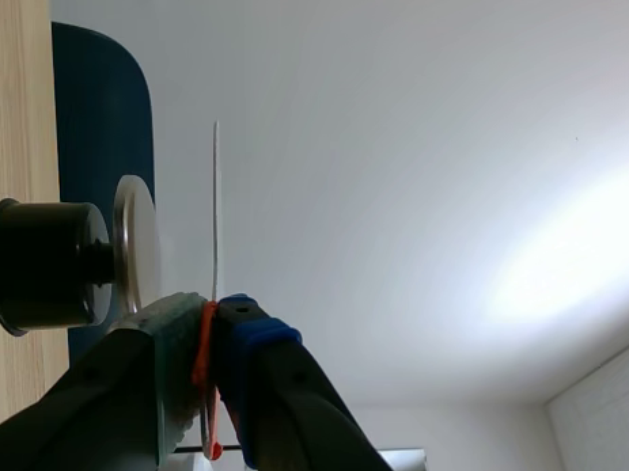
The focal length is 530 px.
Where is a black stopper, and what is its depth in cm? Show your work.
Pixel: (49, 254)
Edge pixels: (48, 204), (48, 326)
Apparent span = 326 - 204 = 122 px
Actual span ≈ 3.5 cm
Depth = focal length · actual span / apparent span = 530 · 3.5 / 122 = 15.2 cm
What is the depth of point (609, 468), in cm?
225.1
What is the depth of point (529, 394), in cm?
257.0
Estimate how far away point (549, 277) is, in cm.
172.4
